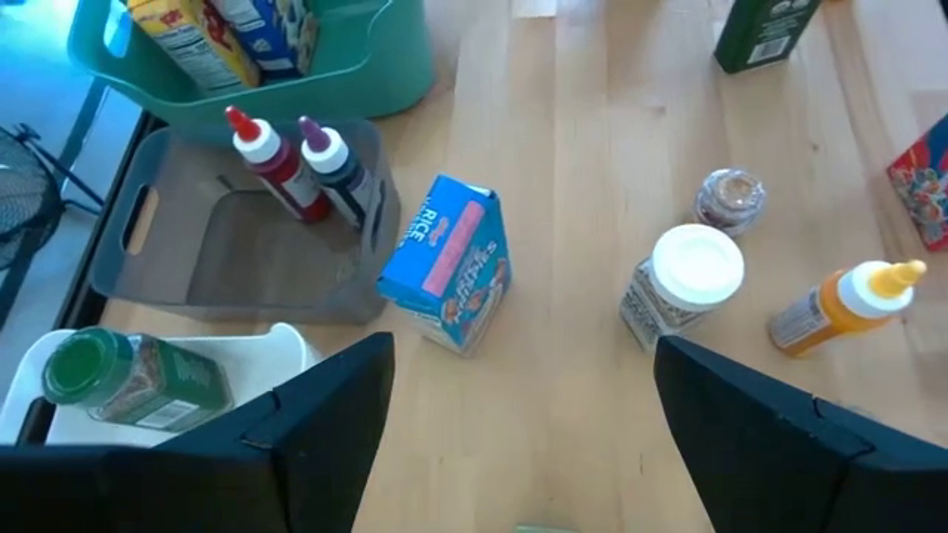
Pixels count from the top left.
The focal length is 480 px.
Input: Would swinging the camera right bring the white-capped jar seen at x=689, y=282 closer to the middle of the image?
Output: Yes.
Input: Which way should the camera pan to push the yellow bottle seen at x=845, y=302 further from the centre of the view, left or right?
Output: Left.
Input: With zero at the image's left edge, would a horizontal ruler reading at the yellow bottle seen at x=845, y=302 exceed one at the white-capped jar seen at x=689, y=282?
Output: Yes.
